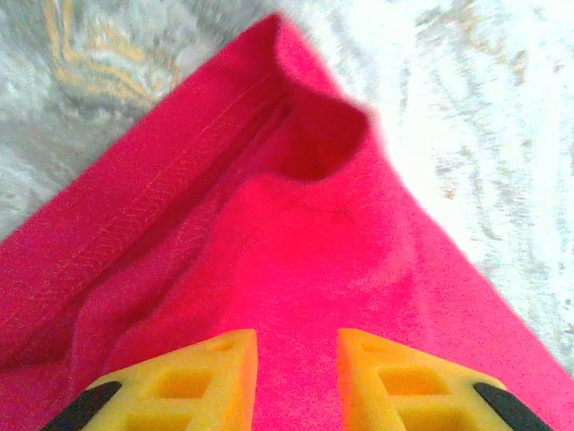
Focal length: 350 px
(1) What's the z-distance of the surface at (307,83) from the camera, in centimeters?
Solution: Somewhere near 11.2 centimeters.
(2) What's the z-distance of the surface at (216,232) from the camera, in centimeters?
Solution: Somewhere near 11.2 centimeters.
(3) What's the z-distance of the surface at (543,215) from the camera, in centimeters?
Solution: Somewhere near 20.6 centimeters.
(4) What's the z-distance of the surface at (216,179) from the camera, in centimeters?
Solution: Somewhere near 10.9 centimeters.
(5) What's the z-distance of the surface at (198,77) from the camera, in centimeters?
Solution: Somewhere near 10.0 centimeters.
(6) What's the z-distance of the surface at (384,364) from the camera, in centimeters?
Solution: Somewhere near 7.1 centimeters.
